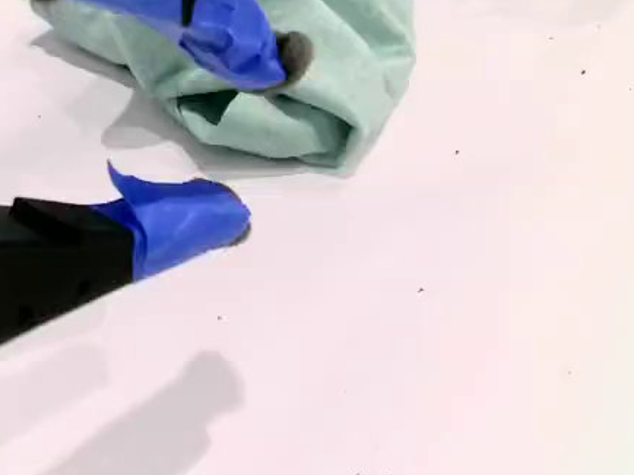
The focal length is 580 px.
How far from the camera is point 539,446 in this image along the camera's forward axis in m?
0.110

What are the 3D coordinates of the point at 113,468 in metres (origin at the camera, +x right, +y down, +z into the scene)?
(-0.038, 0.043, 0.105)

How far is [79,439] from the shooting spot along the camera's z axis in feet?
0.356

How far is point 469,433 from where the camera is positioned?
111 millimetres

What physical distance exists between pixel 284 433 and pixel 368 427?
16 millimetres

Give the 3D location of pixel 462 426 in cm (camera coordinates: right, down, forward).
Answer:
(2.8, 3.6, 11.2)

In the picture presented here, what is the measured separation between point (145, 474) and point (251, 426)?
2.1 centimetres

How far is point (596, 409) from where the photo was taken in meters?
0.115

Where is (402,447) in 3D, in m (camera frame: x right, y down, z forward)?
(0.016, 0.039, 0.109)

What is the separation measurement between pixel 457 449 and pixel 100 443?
0.068 m

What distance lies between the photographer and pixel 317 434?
0.362 ft

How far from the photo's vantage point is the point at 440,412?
0.373 feet

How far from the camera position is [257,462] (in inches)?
4.19

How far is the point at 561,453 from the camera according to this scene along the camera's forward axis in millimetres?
109

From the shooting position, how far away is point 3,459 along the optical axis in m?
0.105
